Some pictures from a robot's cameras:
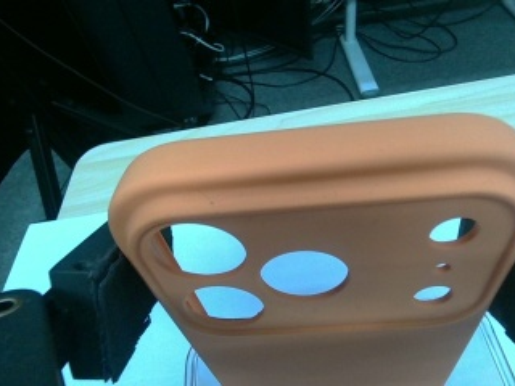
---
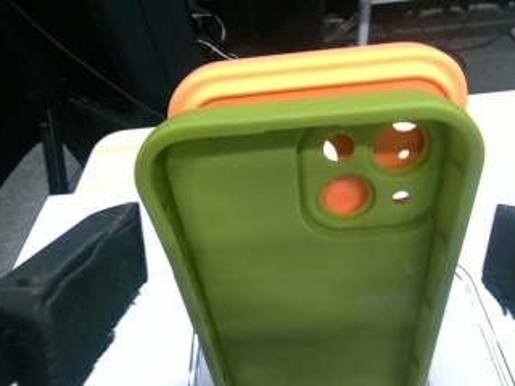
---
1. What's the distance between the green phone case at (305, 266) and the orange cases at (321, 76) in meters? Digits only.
0.054
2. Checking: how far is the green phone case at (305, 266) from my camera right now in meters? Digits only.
0.102
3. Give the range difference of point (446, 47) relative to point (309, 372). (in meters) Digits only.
1.396
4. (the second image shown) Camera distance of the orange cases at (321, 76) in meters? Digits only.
0.077
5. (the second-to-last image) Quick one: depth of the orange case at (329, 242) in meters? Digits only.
0.056
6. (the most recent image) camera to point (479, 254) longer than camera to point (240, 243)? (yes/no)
yes
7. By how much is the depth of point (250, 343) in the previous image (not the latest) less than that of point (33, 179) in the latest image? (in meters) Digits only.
1.239
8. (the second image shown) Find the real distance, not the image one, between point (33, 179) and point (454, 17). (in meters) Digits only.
2.021
